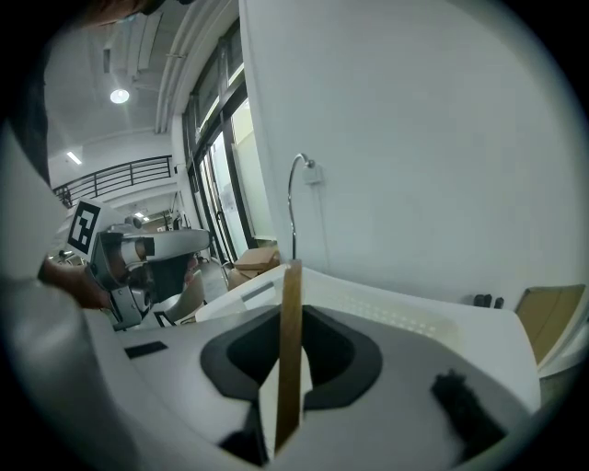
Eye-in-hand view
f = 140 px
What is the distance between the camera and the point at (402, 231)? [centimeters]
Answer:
48.4
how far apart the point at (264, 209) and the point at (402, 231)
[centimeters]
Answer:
133.5
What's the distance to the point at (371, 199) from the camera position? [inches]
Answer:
20.9
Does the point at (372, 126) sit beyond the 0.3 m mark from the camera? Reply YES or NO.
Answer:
YES
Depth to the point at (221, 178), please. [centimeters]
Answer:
189.4
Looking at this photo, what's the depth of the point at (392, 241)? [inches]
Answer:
20.6
